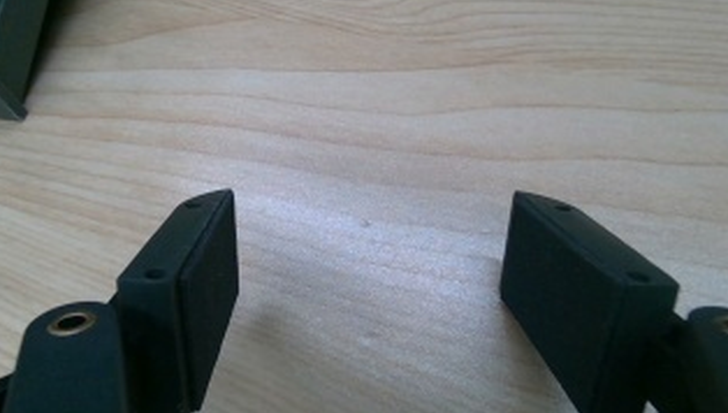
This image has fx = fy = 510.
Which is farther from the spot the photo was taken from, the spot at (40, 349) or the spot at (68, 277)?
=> the spot at (68, 277)
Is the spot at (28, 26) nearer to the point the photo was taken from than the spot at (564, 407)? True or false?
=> false
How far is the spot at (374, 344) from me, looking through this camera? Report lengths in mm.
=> 108 millimetres
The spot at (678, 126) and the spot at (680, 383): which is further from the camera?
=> the spot at (678, 126)
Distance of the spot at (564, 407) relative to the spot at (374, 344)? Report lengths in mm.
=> 39 millimetres
